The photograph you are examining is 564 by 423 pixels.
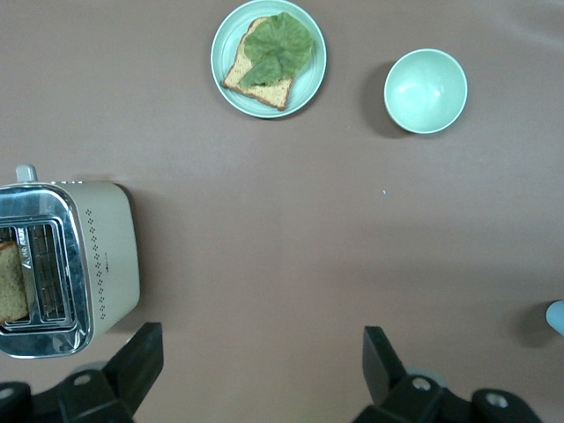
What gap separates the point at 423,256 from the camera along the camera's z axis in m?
0.630

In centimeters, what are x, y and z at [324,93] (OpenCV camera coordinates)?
(7.1, -21.6, 60.6)

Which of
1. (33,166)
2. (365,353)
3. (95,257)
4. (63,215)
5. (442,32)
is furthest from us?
(33,166)

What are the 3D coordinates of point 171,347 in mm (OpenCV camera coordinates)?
(-221, 257, 661)

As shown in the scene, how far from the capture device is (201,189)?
2.063ft

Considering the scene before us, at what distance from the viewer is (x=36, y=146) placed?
628 mm

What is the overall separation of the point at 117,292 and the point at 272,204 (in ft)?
0.982

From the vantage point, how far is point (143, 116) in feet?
2.027

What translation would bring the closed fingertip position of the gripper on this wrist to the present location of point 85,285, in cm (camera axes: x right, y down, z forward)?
(-27.2, 3.6, 31.4)

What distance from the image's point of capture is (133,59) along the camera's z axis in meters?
0.608

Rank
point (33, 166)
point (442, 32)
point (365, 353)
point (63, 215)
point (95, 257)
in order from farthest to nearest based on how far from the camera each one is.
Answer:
1. point (33, 166)
2. point (442, 32)
3. point (95, 257)
4. point (63, 215)
5. point (365, 353)

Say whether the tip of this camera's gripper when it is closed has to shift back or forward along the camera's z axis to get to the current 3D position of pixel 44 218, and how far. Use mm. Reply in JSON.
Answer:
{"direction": "forward", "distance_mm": 298}

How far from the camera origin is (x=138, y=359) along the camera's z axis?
127mm

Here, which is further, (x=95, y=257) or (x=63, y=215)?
(x=95, y=257)

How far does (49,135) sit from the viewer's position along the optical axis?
2.052 ft

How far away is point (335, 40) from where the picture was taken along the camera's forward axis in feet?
1.956

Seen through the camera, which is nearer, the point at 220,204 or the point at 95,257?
the point at 95,257

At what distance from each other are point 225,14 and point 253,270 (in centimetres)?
46.1

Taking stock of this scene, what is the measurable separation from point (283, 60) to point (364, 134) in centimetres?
19.0

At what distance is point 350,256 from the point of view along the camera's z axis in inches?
24.95

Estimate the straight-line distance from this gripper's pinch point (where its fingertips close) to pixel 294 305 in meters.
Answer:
0.494

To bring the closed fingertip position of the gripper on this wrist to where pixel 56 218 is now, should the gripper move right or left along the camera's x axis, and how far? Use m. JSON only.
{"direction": "left", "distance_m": 0.300}

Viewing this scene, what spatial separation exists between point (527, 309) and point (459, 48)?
495 millimetres

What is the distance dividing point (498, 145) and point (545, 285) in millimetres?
277

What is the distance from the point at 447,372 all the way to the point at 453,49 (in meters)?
0.595

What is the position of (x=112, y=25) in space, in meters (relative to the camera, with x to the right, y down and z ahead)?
(-0.307, -0.337, 0.603)

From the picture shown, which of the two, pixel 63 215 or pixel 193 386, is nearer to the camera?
pixel 63 215
